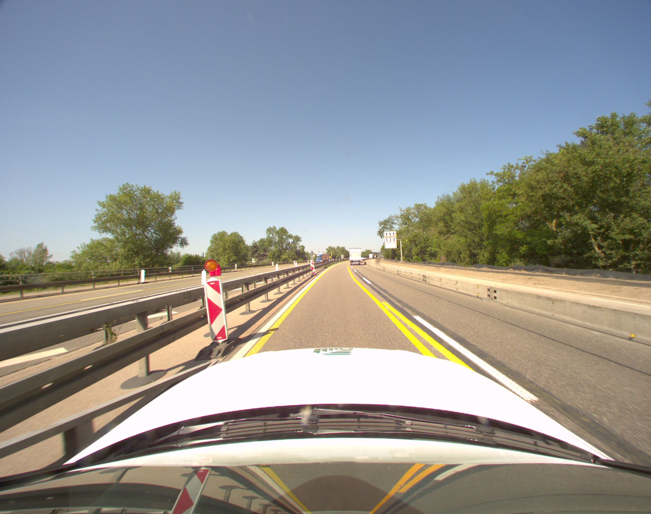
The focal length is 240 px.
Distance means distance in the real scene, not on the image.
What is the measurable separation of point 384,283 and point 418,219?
53.6m

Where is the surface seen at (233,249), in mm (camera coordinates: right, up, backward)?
(-21710, 1250, -55079)

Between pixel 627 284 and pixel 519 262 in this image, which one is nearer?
pixel 627 284

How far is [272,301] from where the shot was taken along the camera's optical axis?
29.0 ft

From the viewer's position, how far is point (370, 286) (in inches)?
492

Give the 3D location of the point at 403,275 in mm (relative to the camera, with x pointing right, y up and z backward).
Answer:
(5468, -1490, -18168)

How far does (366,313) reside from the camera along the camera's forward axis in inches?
257

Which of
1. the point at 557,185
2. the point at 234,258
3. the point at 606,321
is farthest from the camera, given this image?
the point at 234,258

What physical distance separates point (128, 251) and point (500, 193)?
134 ft

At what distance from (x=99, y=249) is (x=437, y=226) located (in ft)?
216

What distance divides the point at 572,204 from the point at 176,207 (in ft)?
136

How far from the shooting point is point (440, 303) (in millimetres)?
7638

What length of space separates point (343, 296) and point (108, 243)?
34.4 m

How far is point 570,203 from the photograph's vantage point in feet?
48.6

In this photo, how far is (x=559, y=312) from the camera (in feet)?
18.4

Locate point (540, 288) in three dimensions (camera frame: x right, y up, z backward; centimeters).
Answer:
(940, -144, -1086)

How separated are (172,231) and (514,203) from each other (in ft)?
129

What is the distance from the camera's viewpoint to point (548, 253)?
21042 millimetres

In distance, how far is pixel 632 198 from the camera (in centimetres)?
1285

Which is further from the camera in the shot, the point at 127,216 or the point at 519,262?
the point at 127,216

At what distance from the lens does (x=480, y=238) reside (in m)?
27.3

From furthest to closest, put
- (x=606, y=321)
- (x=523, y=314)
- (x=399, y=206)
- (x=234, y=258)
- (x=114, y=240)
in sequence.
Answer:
1. (x=399, y=206)
2. (x=234, y=258)
3. (x=114, y=240)
4. (x=523, y=314)
5. (x=606, y=321)

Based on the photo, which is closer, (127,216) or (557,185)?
(557,185)
